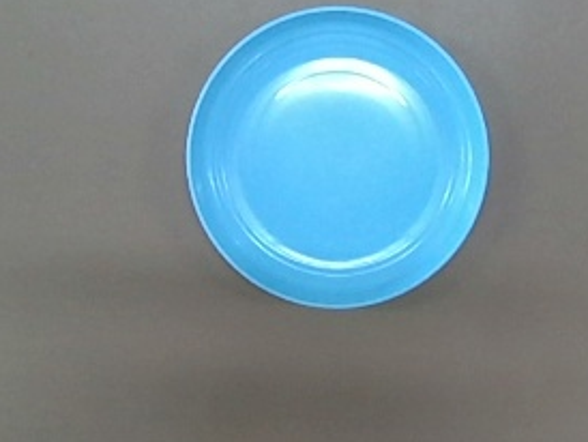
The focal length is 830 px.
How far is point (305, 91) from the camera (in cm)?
55.4
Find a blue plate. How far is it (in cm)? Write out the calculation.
Pixel: (340, 142)
Edges: (203, 224), (471, 90)
Size in the image = √((471 - 203)² + (224 - 90)²) = 300 px
Actual size ≈ 19.6 cm
Depth = focal length × actual size / size in the image = 830 × 19.6 / 300 = 54.2 cm
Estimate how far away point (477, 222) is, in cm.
57.8
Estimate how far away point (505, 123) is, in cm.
56.7
